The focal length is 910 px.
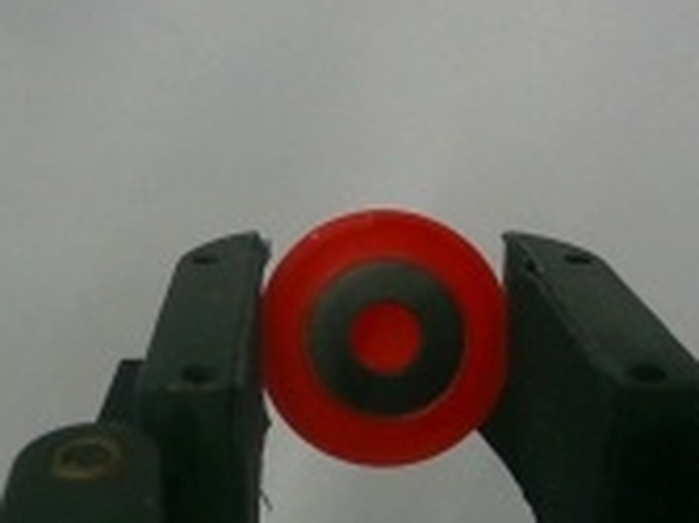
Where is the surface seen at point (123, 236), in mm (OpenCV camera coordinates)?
(-41, -5, 164)

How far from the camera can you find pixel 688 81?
0.171m

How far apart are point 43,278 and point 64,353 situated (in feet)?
0.047

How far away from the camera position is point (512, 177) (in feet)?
0.551

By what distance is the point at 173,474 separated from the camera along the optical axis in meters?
0.071

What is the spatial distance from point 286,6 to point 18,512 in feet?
0.414

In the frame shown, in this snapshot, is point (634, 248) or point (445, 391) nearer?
point (445, 391)

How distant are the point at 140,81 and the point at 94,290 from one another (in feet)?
0.130

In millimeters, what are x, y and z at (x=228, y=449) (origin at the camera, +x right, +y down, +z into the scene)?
(-10, 15, 72)

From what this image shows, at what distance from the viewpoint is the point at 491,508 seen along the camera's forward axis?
6.39 inches

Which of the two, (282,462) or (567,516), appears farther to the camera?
(282,462)

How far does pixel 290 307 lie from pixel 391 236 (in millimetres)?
12

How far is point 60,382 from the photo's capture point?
0.528 feet

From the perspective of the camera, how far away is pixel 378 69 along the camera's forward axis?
16.9 cm

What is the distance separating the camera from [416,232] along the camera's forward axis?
85 mm

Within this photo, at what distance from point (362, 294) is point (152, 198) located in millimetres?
89

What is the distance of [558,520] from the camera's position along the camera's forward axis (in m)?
0.081

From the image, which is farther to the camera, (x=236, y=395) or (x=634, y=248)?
(x=634, y=248)

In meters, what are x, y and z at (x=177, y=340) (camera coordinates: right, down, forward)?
(-0.015, 0.007, 0.078)

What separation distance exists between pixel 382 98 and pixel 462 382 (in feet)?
0.303

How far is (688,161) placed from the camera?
17.0 centimetres
